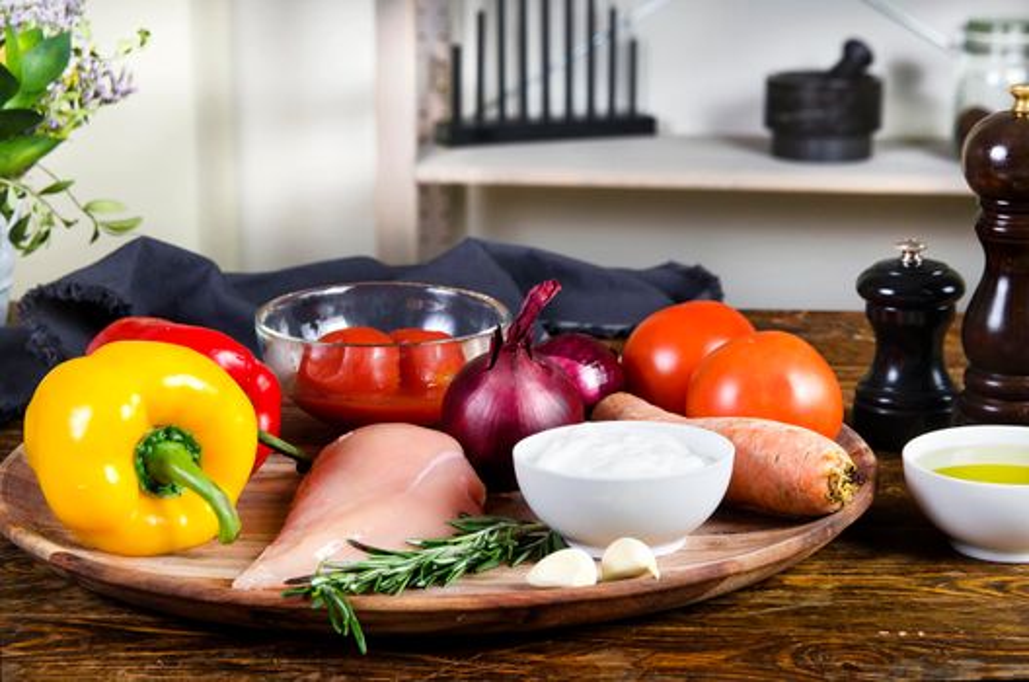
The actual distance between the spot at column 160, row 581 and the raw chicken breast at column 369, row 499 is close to 3.7 in.
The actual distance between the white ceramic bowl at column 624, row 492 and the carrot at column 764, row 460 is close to 3.3 in.
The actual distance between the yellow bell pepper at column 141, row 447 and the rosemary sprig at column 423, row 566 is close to 5.0 in.
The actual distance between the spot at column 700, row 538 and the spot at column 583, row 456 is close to 2.4 in.
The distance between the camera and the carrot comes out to 41.2 in.
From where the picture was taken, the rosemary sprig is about 38.6 in away.
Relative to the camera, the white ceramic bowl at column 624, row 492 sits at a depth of 39.0 in.
